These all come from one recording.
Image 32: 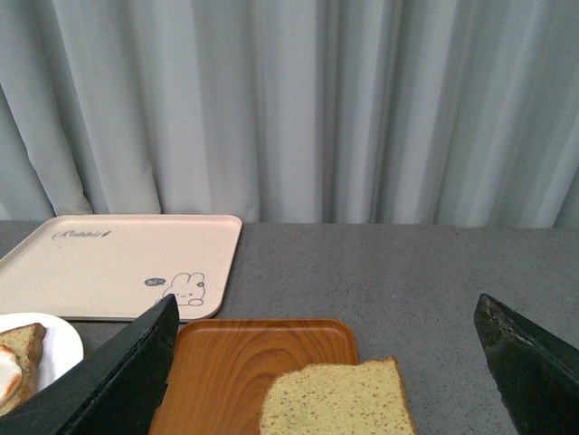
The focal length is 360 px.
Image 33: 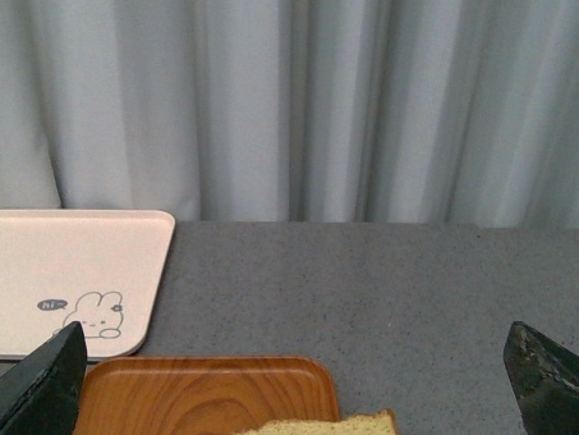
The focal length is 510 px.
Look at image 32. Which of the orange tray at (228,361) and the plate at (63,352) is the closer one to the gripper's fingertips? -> the orange tray
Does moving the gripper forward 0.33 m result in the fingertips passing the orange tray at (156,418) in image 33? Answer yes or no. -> yes
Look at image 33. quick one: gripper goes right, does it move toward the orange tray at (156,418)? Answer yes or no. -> no
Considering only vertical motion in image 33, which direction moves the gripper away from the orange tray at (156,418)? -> up
